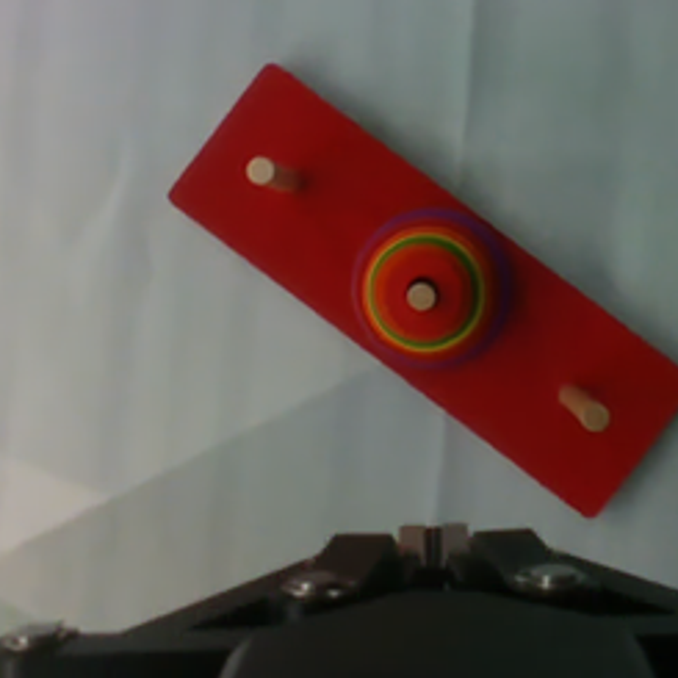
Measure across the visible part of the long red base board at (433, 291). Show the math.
Physical size ≈ 17.8 cm
Edges: (220, 129), (645, 452)
Size in pixels = √((645 − 220)² + (452 − 129)²) = 534 px
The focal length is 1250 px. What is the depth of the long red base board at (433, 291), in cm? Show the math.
Depth = focal length × physical size / size in pixels = 1250 × 17.8 / 534 = 41.7 cm
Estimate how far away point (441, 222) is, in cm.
40.2
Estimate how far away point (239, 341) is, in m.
0.424
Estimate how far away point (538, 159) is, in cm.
42.5
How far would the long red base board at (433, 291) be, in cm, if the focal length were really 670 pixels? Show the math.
Depth = focal length × physical size / size in pixels = 670 × 17.8 / 534 = 22.3 cm
